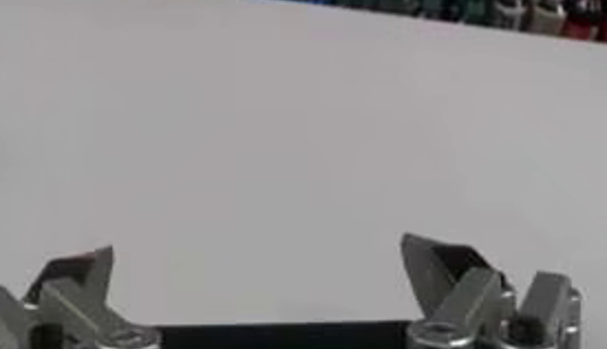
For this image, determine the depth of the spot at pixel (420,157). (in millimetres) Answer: 461
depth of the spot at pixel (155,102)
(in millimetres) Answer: 469
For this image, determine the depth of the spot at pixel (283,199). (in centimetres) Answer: 41.2
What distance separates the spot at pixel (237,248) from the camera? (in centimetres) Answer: 37.6
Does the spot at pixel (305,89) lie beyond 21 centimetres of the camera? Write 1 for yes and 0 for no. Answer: 1
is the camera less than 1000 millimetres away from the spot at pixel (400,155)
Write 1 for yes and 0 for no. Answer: 1
